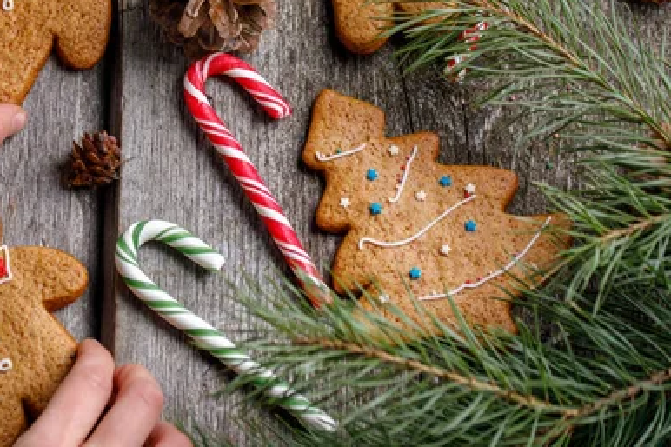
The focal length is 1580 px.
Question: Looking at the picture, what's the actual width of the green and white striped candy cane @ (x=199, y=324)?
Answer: Roughly 4 cm.

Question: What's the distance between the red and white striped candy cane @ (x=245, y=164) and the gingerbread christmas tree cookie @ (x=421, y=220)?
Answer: Roughly 9 cm.

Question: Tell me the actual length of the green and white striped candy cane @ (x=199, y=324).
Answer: Roughly 13 cm.

